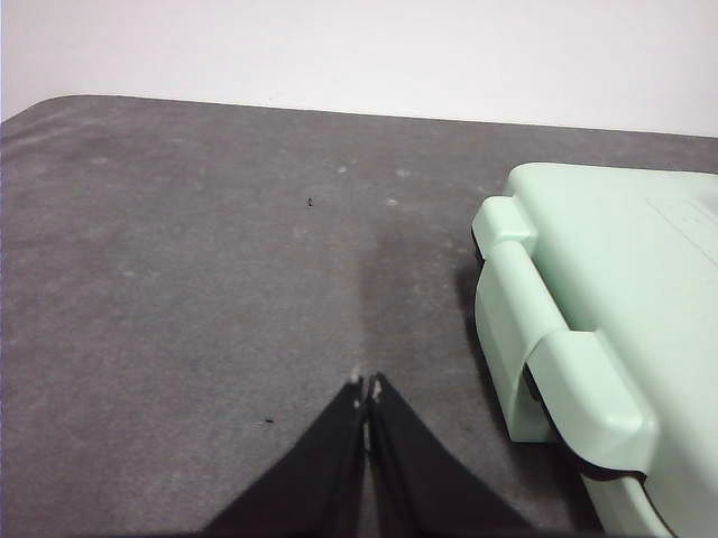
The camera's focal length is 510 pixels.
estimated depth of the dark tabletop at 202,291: 33.3 centimeters
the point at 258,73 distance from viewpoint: 64.8 centimeters
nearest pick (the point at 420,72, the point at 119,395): the point at 119,395
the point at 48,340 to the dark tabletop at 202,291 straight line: 8.8 centimeters
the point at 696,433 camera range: 15.9 centimeters
